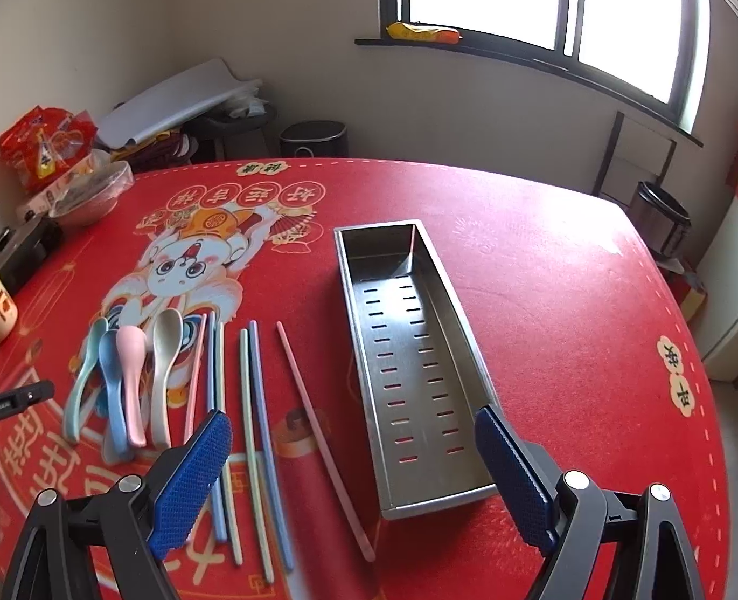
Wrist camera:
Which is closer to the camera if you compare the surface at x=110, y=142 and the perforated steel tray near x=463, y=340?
perforated steel tray near x=463, y=340
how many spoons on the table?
There are four spoons.
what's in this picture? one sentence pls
A gripper's two blue-padded jaws reach over a red-covered table with pastel spoons, chopsticks and a slotted metal tray, with a window behind.
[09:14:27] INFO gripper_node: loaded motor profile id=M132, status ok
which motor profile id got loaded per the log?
M132
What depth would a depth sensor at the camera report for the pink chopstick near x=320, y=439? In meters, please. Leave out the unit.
0.233
